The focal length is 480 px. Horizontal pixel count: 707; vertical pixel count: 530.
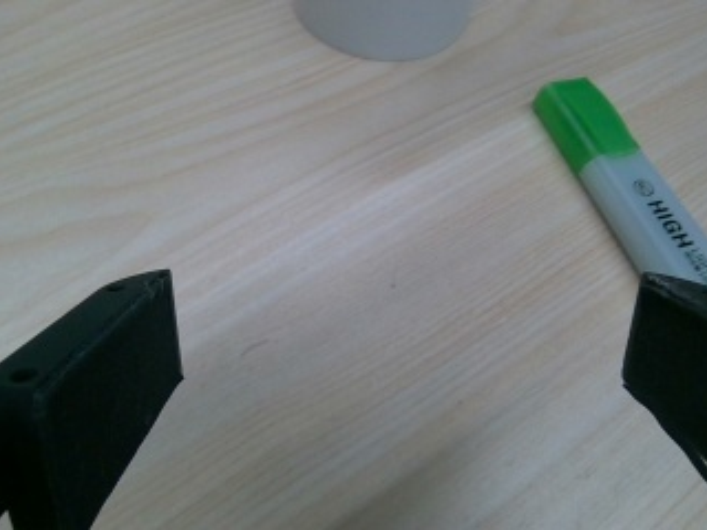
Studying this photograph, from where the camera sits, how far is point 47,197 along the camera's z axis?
16.3 cm

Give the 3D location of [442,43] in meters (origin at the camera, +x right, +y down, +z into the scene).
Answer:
(0.040, -0.099, 0.213)

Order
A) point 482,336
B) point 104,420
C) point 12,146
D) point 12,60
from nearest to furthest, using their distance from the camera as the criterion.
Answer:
point 104,420 < point 482,336 < point 12,146 < point 12,60

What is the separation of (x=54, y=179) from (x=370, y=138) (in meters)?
0.114

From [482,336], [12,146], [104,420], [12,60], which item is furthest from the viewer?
[12,60]

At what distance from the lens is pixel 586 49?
8.92 inches

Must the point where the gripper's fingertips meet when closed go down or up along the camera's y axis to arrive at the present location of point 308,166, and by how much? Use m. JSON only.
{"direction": "up", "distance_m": 0.044}

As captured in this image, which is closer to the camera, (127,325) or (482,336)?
(127,325)

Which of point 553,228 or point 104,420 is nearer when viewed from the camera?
point 104,420

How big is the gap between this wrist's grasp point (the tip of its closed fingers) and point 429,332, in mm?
42

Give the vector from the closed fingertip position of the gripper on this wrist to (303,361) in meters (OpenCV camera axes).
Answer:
(-0.025, 0.021, 0.030)

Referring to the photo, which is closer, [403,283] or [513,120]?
[403,283]

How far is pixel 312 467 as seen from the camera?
12.9 cm

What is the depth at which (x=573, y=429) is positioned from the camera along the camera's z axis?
0.458ft

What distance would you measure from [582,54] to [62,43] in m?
0.231

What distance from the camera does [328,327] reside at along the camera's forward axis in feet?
0.487

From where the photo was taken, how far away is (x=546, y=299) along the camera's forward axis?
160 millimetres

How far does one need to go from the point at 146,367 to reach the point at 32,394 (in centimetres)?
2.3

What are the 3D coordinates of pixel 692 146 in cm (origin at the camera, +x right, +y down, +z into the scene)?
(14.4, -5.0, 20.1)

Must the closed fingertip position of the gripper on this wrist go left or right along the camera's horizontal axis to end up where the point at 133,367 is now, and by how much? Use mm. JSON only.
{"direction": "left", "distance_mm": 45}

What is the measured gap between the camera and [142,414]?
0.256 feet

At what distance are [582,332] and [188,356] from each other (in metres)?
0.124

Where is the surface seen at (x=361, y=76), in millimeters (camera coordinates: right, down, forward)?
(3, -80, 204)

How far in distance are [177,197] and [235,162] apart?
0.025 metres

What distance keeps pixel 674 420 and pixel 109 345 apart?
90 mm

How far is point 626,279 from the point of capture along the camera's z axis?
6.54 inches

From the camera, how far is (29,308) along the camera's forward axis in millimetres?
144
